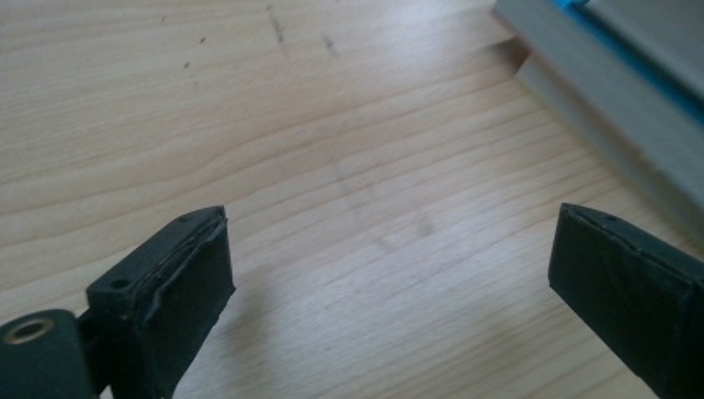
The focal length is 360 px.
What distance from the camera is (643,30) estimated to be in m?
0.12

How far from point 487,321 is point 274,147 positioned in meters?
0.10

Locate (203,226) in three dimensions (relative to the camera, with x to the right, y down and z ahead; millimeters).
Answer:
(-33, 6, 79)

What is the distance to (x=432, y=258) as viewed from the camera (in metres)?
0.12

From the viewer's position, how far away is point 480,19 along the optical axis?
0.19 meters

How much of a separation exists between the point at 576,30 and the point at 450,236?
0.293ft

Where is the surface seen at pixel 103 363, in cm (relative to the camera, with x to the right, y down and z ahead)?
(-4.0, 2.6, 5.7)

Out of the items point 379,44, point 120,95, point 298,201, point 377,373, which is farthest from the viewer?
point 379,44

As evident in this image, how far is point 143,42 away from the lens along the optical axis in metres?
0.17

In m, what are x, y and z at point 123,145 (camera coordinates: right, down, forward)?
(-0.089, -0.021, 0.140)

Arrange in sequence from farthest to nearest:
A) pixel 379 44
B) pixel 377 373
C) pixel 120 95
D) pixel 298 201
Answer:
pixel 379 44
pixel 120 95
pixel 298 201
pixel 377 373

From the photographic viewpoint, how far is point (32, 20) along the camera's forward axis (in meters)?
0.17

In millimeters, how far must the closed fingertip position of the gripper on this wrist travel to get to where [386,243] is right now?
13

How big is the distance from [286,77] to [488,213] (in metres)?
0.10

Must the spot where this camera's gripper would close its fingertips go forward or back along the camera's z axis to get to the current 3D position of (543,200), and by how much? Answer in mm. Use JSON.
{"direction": "forward", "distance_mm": 21}

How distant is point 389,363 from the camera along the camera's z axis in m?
0.11

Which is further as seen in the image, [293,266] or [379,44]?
[379,44]

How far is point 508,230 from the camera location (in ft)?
0.42

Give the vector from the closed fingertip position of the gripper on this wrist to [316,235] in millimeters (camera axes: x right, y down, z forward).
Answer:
(-22, 5, 11)

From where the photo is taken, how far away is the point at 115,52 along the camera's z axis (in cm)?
16.4

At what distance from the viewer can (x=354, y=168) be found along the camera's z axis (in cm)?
13.8

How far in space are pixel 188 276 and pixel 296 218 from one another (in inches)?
2.31

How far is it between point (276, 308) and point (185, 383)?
0.106 feet

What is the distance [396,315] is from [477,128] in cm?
8.5

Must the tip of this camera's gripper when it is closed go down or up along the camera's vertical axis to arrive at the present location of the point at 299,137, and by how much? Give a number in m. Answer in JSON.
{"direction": "up", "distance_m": 0.032}

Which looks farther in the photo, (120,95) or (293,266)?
(120,95)
